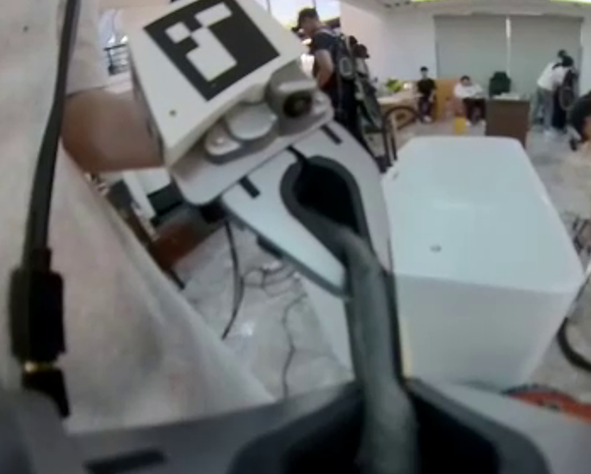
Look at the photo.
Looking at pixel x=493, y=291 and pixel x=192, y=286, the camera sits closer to pixel x=493, y=291.
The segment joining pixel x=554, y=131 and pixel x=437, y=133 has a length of two hundred thirty-six centimetres.
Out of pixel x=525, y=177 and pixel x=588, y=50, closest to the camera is pixel x=525, y=177.
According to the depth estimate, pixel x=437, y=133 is four hundred three centimetres from the camera.
